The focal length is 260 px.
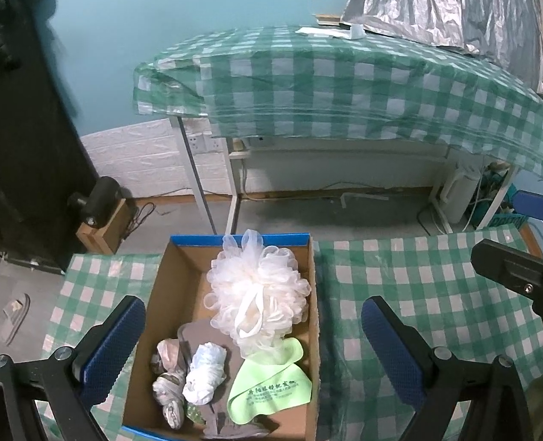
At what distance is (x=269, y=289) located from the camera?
32.0cm

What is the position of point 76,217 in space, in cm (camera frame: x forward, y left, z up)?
(90.4, 83.6, 1.1)

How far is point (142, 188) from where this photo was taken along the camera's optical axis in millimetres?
1102

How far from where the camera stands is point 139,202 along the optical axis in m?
1.15

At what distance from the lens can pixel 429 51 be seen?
1.402 feet

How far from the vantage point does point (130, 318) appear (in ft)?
0.28

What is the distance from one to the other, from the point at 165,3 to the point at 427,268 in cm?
98.2

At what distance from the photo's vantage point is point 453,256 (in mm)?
456

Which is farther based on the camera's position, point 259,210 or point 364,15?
point 259,210

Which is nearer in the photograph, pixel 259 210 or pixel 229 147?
pixel 229 147

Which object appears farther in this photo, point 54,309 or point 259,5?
point 259,5

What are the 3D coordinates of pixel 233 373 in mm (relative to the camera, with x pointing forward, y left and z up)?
(309, 48, -208)

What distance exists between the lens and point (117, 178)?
1049 mm

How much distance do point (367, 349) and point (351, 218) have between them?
2.376ft

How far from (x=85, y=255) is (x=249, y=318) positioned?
45.7 cm

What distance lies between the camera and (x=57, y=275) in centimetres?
89.0

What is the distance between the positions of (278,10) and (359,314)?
80.0cm
